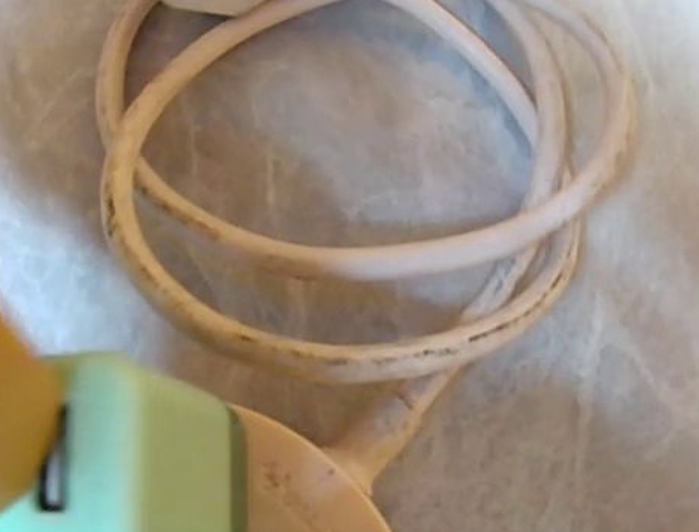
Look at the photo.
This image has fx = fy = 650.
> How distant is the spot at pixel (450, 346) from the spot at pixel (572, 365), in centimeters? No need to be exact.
3 cm.
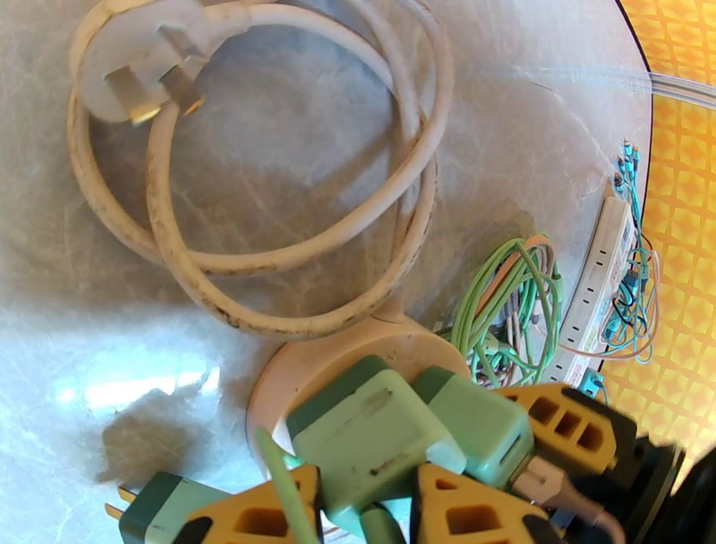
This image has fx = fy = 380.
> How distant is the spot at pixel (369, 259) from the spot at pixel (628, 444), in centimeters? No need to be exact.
13 cm.
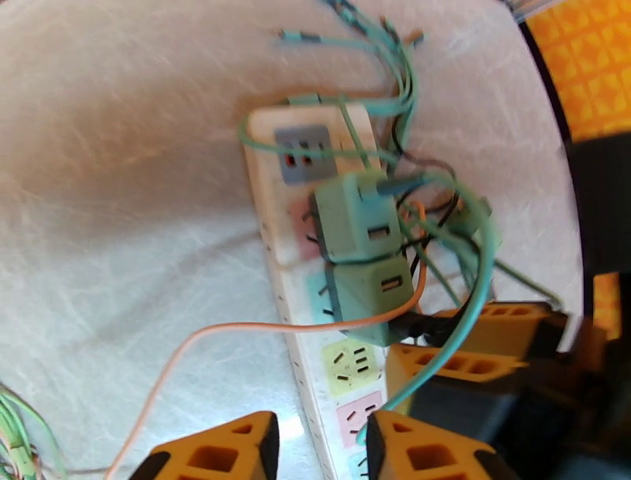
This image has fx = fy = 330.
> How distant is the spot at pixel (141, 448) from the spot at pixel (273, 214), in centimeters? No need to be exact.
18 cm.
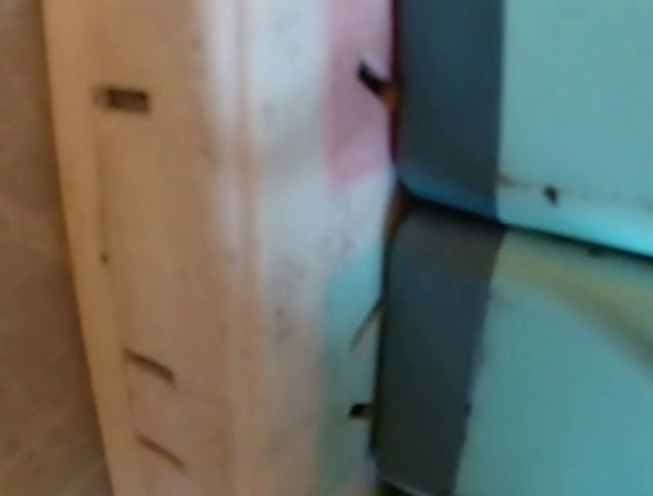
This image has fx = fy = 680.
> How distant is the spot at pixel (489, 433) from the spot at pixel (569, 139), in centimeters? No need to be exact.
4 cm.
